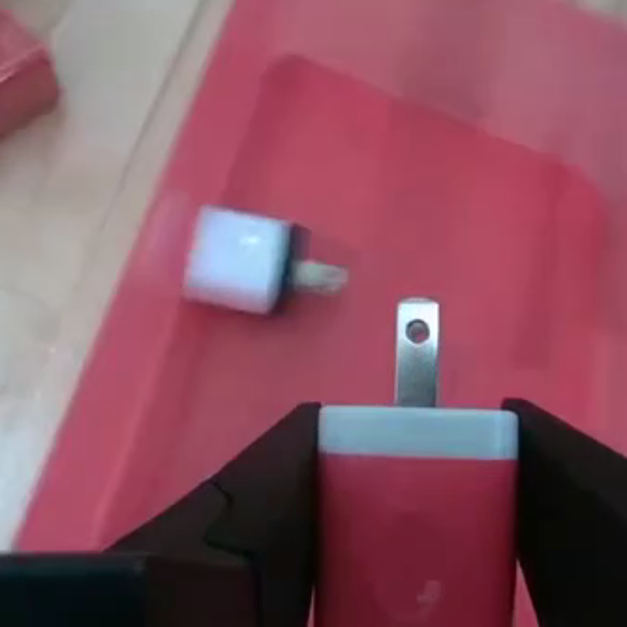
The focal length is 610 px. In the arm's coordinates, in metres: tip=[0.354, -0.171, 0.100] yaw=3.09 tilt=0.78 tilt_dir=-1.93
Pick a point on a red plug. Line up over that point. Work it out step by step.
Red plug: pixel (417, 524)
Going straight down, the gripper lands at: (417, 429)
Gap right in the picture ≈ -0.008 m
Gap up in the picture ≈ -0.018 m
Picture right, in the arm's axes = (cos(yaw), sin(yaw)) = (cos(3.09), sin(3.09)) = (-0.999, 0.052)
Picture up, in the arm's axes = (-sin(yaw), cos(yaw)) = (-0.052, -0.999)
Move = gap right × picture right + gap up × picture up = -0.008 × (-0.999, 0.052) + (-0.018) × (-0.052, -0.999) = (0.009, 0.018) m
New position = tip + move = (0.354, -0.171) + (0.009, 0.018) = (0.363, -0.153) m
Length of the move = √(0.009² + 0.018²) = 0.02012 m
Lined up to begin with (within 0.02 m)? 0.02012 ≥ 0.02, so no
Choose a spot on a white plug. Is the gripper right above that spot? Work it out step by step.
White plug: pixel (241, 261)
Going straight down, the gripper lands at: (417, 429)
Gap right in the picture ≈ -0.028 m
Gap up in the picture ≈ 0.067 m
Picture right, in the arm's axes = (cos(yaw), sin(yaw)) = (cos(3.09), sin(3.09)) = (-0.999, 0.052)
Picture up, in the arm's axes = (-sin(yaw), cos(yaw)) = (-0.052, -0.999)
Move = gap right × picture right + gap up × picture up = -0.028 × (-0.999, 0.052) + 0.067 × (-0.052, -0.999) = (0.024, -0.068) m
New position = tip + move = (0.354, -0.171) + (0.024, -0.068) = (0.378, -0.239) m
Length of the move = √(0.024² + (-0.068)²) = 0.072 m
Lined up (within 0.02 m)? 0.072 ≥ 0.02, so no
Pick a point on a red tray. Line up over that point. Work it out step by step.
Red tray: pixel (603, 261)
Going straight down, the gripper lands at: (417, 429)
Gap right in the picture ≈ 0.133 m
Gap up in the picture ≈ 0.104 m
Picture right, in the arm's axes = (cos(yaw), sin(yaw)) = (cos(3.09), sin(3.09)) = (-0.999, 0.052)
Picture up, in the arm's axes = (-sin(yaw), cos(yaw)) = (-0.052, -0.999)
Move = gap right × picture right + gap up × picture up = 0.133 × (-0.999, 0.052) + 0.104 × (-0.052, -0.999) = (-0.138, -0.097) m
New position = tip + move = (0.354, -0.171) + (-0.138, -0.097) = (0.216, -0.268) m
Length of the move = √((-0.138)² + (-0.097)²) = 0.169 m
Lined up to begin with (within 0.02 m)? 0.169 ≥ 0.02, so no
